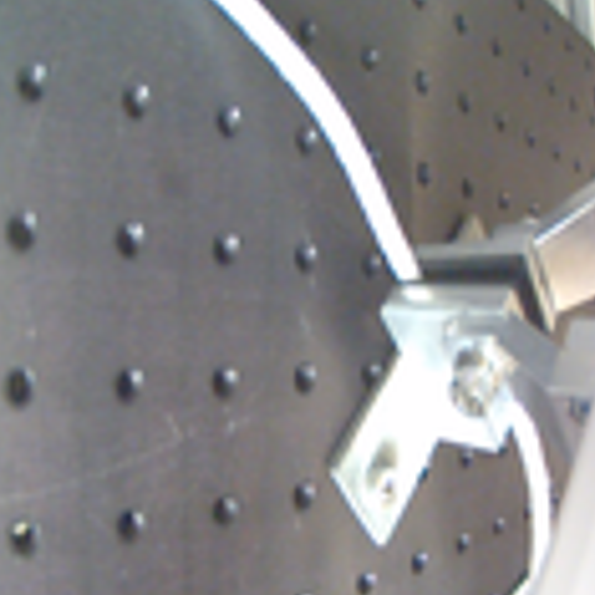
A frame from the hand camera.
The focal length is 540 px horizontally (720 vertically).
[request] Report the depth value at the clip at pixel (429, 404). Give it in cm. Reply in plain English.
[reply] Close to 16.0 cm.
[request] I'm trying to figure out if the point at (587, 58) or the point at (287, 419) is closer to the camera. Which? Reply in plain English.
[reply] The point at (287, 419), I think.
[request] Distance of the point at (495, 12) from the lens? Give it in cm. Reply in plain English.
[reply] The depth is 20.3 cm.
[request] How far is the point at (506, 200) from where the picture was taken? Give it in cm. Reply in plain English.
[reply] It's roughly 20.2 cm from the lens.
